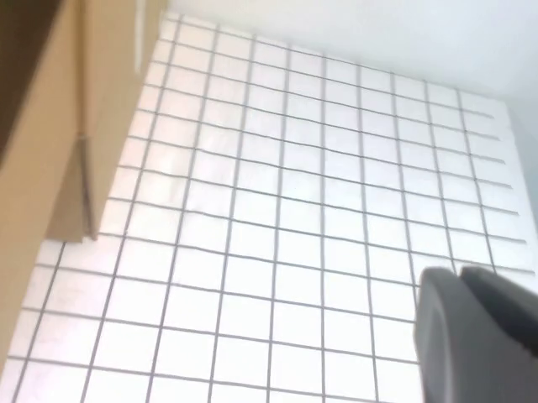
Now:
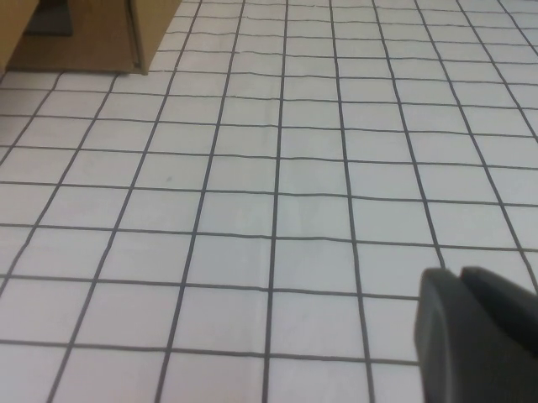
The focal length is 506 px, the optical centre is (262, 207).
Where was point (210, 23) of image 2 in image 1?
[163, 157]
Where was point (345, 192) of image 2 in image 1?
out of view
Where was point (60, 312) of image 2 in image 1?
out of view
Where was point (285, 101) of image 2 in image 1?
[225, 294]
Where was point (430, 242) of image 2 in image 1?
out of view
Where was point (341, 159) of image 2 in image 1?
[266, 385]
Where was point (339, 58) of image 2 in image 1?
[280, 230]
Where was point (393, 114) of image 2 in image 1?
[316, 323]
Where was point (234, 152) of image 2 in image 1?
[174, 370]
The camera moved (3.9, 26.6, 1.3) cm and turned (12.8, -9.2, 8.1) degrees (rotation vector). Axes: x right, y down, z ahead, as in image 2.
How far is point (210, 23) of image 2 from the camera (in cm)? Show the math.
In image 1: (163, 157)
Lens distortion: small
With the camera's turn undone = (163, 157) rotated by (-12.8, 9.2, -8.1) degrees = (247, 279)
Parallax in y = 279 - 23 = 256 px
Pixels from centre = 279 - 207 = 72 px
Depth = (focal length · move down - pixels from centre · move ahead) / parallax = (506 · 26.6 - 72 · 1.3) / 256 = (13459.6 - 93.6) / 256 = 13366 / 256 = 52.2 cm
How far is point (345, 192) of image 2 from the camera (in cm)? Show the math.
In image 1: out of view, so can't triangulate
Estimated depth ≈ 33.4 cm
